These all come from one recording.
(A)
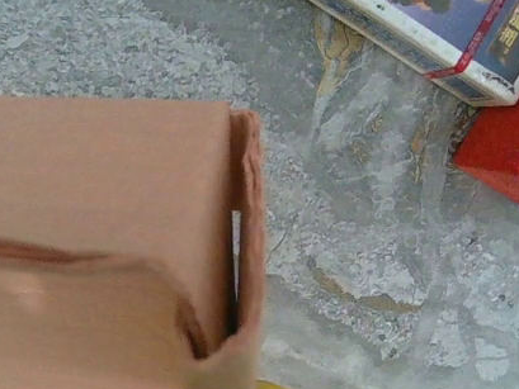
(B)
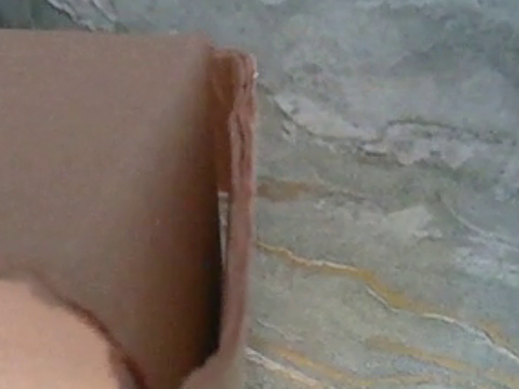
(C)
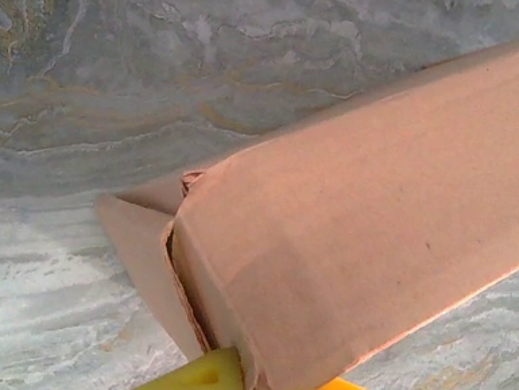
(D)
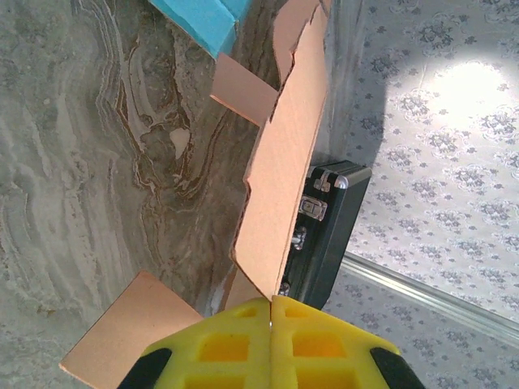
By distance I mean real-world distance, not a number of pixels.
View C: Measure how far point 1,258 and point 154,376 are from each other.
7.1cm.

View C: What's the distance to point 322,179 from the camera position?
9.3cm.

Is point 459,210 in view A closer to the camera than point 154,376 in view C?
Yes.

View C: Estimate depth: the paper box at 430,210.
9.3cm.

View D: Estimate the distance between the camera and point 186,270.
28.3cm.

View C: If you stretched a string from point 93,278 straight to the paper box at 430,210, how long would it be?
12.9cm.

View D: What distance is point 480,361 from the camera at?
71.9cm.

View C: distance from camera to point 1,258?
17.1cm.

